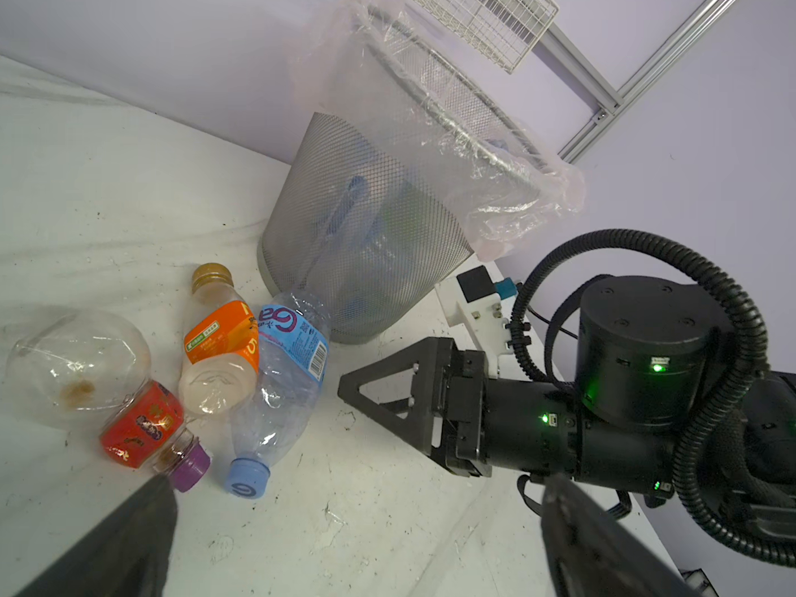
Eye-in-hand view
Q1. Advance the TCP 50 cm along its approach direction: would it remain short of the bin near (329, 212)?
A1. no

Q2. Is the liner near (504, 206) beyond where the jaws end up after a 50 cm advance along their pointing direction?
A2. no

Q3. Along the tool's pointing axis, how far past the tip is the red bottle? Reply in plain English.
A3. 13.0 cm.

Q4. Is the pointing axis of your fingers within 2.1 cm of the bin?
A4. no

